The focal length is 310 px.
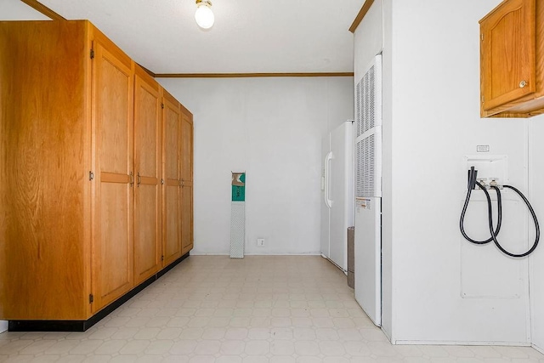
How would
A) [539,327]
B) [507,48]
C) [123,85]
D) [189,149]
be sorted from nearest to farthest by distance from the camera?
1. [507,48]
2. [539,327]
3. [123,85]
4. [189,149]

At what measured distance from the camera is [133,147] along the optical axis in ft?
9.50

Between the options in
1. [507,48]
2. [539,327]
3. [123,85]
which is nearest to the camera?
[507,48]

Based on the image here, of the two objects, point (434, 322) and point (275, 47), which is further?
point (275, 47)

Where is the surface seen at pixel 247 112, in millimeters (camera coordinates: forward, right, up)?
(4910, -387, 1101)

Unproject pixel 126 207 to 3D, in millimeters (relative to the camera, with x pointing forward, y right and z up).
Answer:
(2752, -1306, -229)

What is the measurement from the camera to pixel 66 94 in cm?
221

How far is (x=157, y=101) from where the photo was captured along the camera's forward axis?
3449 millimetres

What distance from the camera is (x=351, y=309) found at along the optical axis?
2.72 metres

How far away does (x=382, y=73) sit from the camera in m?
2.35

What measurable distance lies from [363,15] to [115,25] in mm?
2571

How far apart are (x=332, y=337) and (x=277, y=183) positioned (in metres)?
2.89

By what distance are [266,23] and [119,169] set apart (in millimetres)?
2104

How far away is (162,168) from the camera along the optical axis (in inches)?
142

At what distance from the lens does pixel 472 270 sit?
2.07m

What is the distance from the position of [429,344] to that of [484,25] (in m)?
2.05

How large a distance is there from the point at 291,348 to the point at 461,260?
1.29 metres

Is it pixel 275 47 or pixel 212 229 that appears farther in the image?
pixel 212 229

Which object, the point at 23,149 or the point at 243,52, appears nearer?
the point at 23,149

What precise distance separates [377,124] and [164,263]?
2.82 meters

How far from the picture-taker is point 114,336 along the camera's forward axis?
2238 millimetres

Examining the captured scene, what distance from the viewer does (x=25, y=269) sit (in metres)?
2.20

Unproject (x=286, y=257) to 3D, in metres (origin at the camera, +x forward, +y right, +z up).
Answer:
(4.71, 0.23, -1.16)
